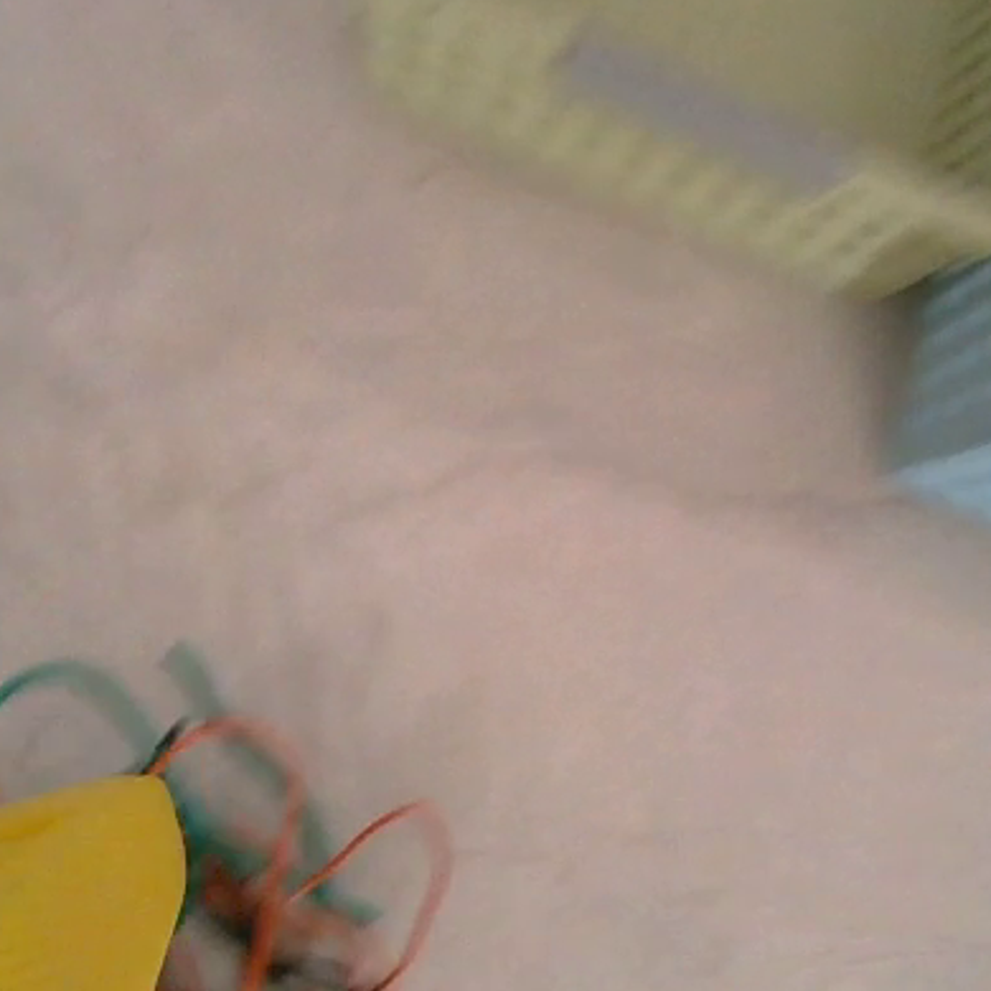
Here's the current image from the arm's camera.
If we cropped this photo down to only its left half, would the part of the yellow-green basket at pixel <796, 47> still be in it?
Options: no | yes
no
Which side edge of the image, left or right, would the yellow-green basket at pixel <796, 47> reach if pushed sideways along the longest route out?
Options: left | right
left
